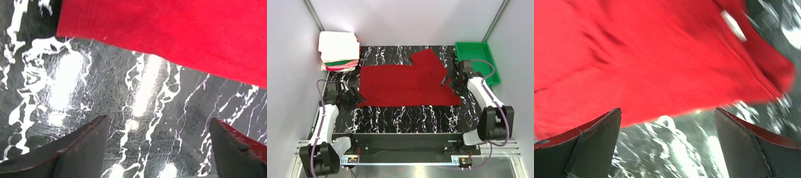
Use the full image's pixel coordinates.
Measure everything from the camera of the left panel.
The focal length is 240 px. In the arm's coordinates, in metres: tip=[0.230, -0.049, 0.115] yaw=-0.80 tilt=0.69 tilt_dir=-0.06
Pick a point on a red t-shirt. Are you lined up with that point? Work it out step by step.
Red t-shirt: pixel (209, 18)
Going straight down, the gripper lands at: (106, 74)
Offset right in the picture ≈ 0.120 m
Offset up in the picture ≈ 0.048 m
Picture right, in the arm's axes = (cos(yaw), sin(yaw)) = (cos(-0.80), sin(-0.80)) = (0.697, -0.717)
Picture up, in the arm's axes = (-sin(yaw), cos(yaw)) = (0.717, 0.697)
Move = offset right · picture right + offset up · picture up = 0.120 · (0.697, -0.717) + 0.048 · (0.717, 0.697) = (0.118, -0.053) m
Goal = tip + move = (0.230, -0.049) + (0.118, -0.053) = (0.348, -0.102) m
Distance to move = √(0.118² + (-0.053)²) = 0.129 m
Lined up (within 0.02 m)? 0.129 ≥ 0.02, so no
